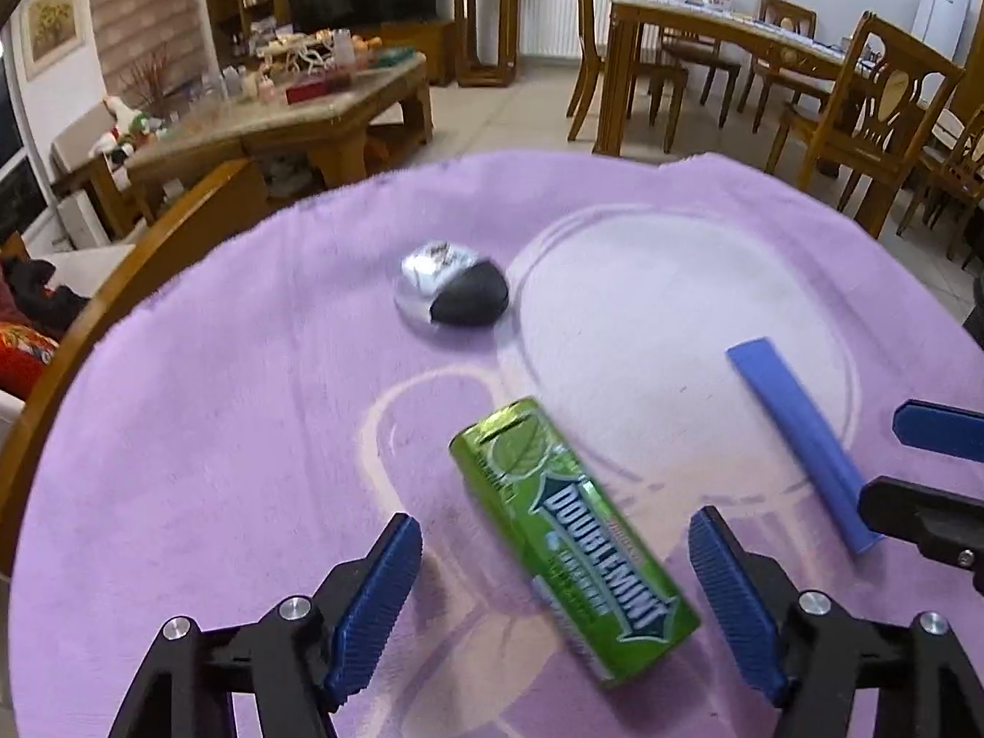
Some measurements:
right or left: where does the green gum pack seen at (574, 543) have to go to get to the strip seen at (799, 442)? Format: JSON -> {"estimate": "right"}
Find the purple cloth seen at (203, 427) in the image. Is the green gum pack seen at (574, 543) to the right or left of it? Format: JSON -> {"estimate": "right"}
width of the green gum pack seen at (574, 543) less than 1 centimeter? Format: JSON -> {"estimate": false}
